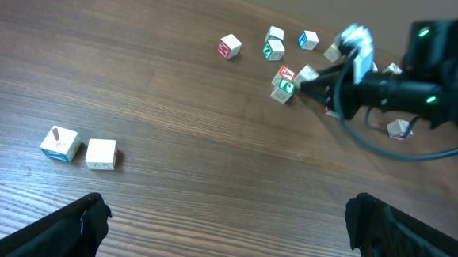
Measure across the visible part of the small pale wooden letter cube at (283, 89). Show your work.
Physical size ≈ 4.0 cm
Edges: (277, 101), (288, 81)
Apparent size = √((288 - 277)² + (101 - 81)²) = 23 px
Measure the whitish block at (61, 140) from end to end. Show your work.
Physical size ≈ 3.7 cm
Edges: (53, 157), (68, 129)
Apparent size = √((68 - 53)² + (157 - 129)²) = 32 px
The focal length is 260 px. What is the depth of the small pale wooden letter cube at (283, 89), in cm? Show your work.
Distance = focal length · physical size / apparent size = 260 · 4.0 / 23 = 45.2 cm
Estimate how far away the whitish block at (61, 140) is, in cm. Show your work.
Distance = focal length · physical size / apparent size = 260 · 3.7 / 32 = 30.1 cm
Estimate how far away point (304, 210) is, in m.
0.386
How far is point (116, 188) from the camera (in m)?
0.323
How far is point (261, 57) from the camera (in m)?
0.527
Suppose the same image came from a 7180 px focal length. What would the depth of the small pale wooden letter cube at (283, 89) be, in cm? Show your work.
Distance = focal length · physical size / apparent size = 7180 · 4.0 / 23 = 1248.7 cm
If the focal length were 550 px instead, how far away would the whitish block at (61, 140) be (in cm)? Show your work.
Distance = focal length · physical size / apparent size = 550 · 3.7 / 32 = 63.6 cm
